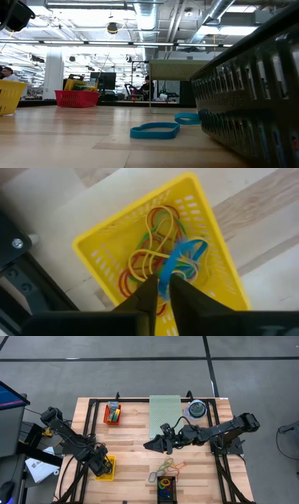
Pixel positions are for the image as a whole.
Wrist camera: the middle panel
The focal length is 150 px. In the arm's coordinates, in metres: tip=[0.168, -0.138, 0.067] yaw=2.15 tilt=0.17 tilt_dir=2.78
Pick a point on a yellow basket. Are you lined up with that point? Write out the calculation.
Yellow basket: pixel (89, 247)
Going straight down, the gripper lands at: (152, 257)
Offset right in the image ≈ -0.060 m
Offset up in the image ≈ 0.019 m
Image right, in the arm's axes = (cos(yaw), sin(yaw)) = (cos(2.15), sin(2.15)) = (-0.547, 0.837)
Image up, in the arm's axes = (-sin(yaw), cos(yaw)) = (-0.837, -0.547)
Move = offset right · image right + offset up · image up = -0.060 · (-0.547, 0.837) + 0.019 · (-0.837, -0.547) = (0.017, -0.061) m
Goal = tip + move = (0.168, -0.138) + (0.017, -0.061) = (0.185, -0.199) m
Length of the move = √(0.017² + (-0.061)²) = 0.063 m
Lined up (within 0.02 m)? 0.063 ≥ 0.02, so no
